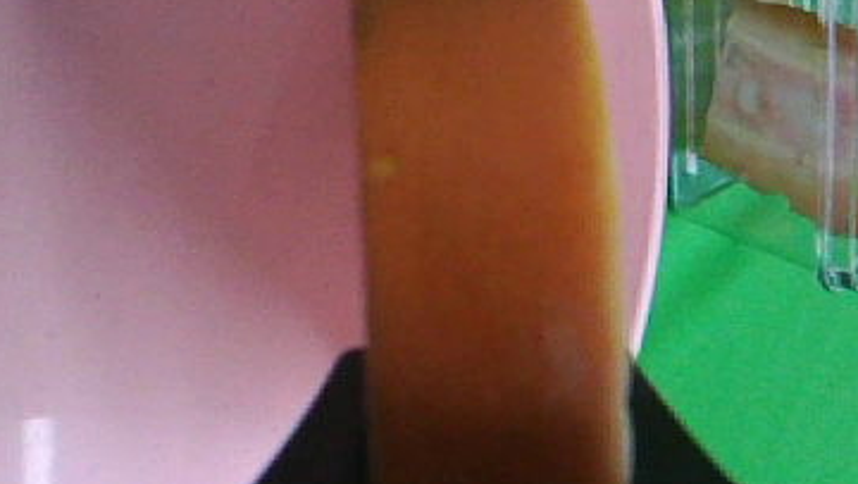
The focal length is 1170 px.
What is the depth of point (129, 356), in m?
0.180
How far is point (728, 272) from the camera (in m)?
0.315
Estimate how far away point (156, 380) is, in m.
0.184
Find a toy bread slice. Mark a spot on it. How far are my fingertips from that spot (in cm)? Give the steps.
Where the fingertips would meet: at (476, 433), depth ~ 12.1 cm
Toy bread slice: at (499, 373), depth ~ 8.1 cm
Ahead = object depth - fingertip depth = 8.1 - 12.1 = -4.0 cm
Right of the fingertips ~ 0.2 cm
Down from the fingertips ~ -1.5 cm
Distance = sqrt(ahead**2 + right**2 + down**2) = sqrt((-4.0)**2 + 0.2**2 + (-1.5)**2) = 4.3 cm
